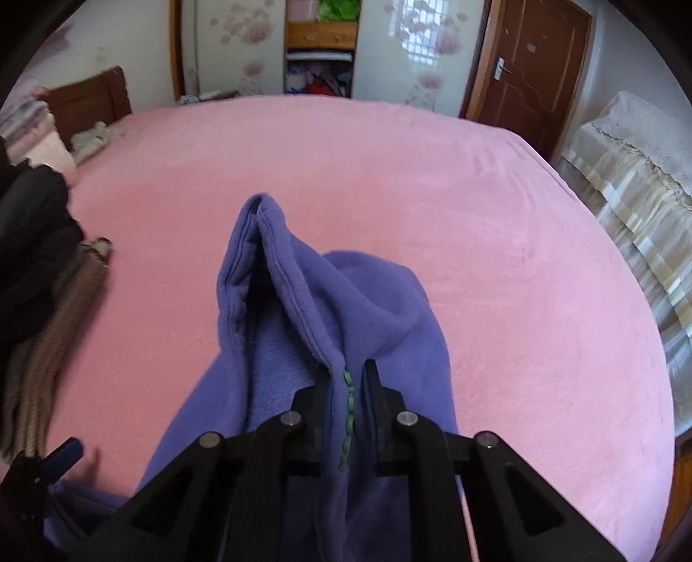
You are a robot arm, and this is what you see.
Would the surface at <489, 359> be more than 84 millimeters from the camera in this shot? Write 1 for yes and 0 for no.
1
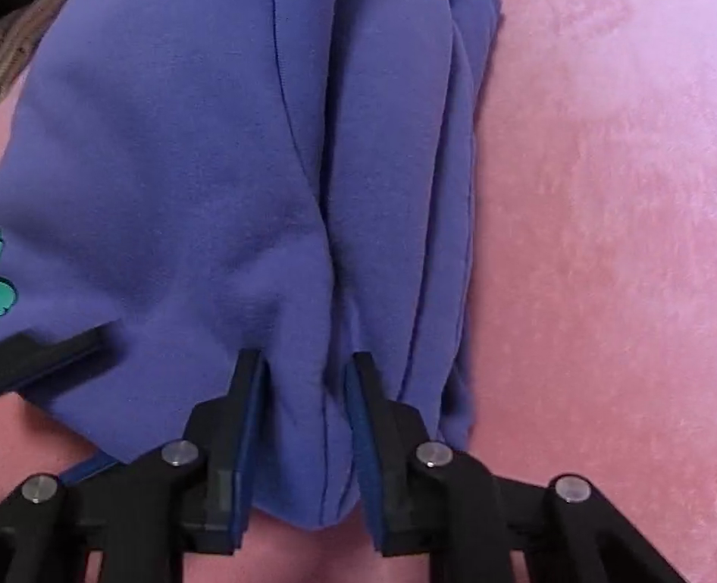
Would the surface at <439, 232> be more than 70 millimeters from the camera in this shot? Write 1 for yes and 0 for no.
1
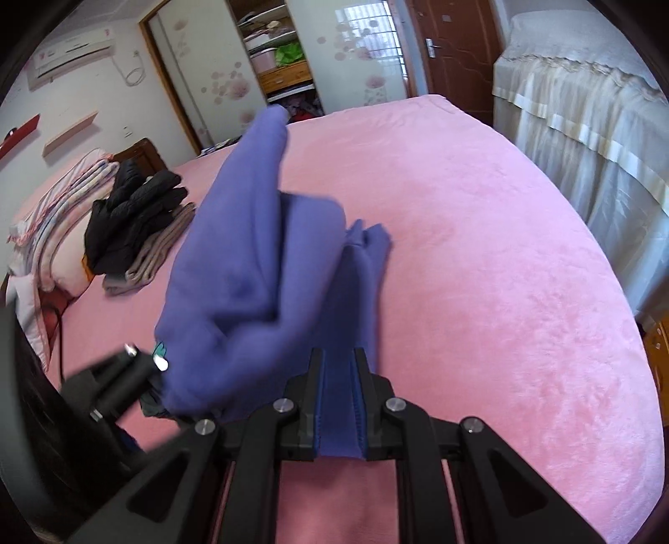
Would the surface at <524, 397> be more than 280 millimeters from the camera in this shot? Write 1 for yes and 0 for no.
0
